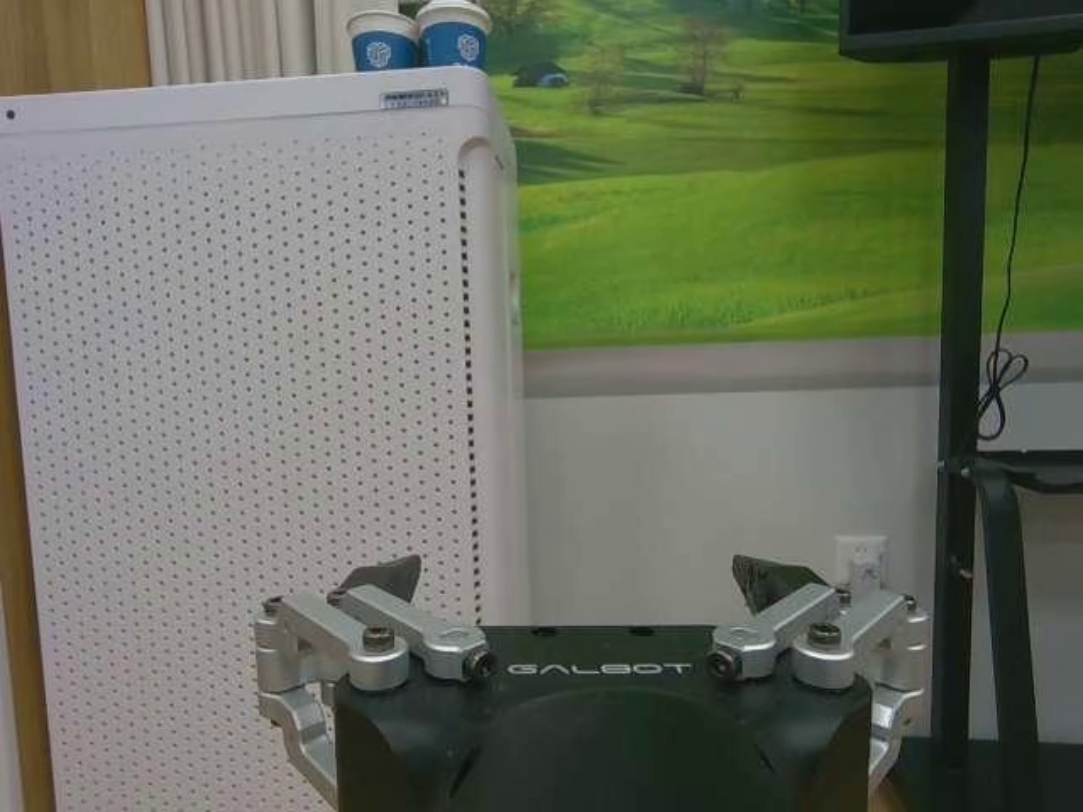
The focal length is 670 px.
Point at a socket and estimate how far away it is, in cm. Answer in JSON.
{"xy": [858, 554], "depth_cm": 113.8}
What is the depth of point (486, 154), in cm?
69.5
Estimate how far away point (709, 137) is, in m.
1.104
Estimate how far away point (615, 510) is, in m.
1.182
